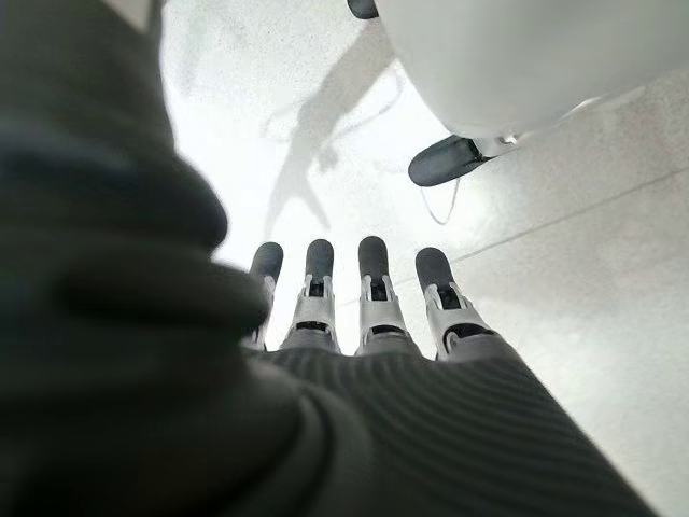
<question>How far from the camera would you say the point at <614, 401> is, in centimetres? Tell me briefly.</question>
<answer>51.6 centimeters.</answer>
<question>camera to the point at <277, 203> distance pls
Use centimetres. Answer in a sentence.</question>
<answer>That's 62.2 centimeters.</answer>
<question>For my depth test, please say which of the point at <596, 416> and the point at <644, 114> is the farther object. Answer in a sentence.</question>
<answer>That would be the point at <596, 416>.</answer>
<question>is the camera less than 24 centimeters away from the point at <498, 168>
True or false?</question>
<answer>False.</answer>
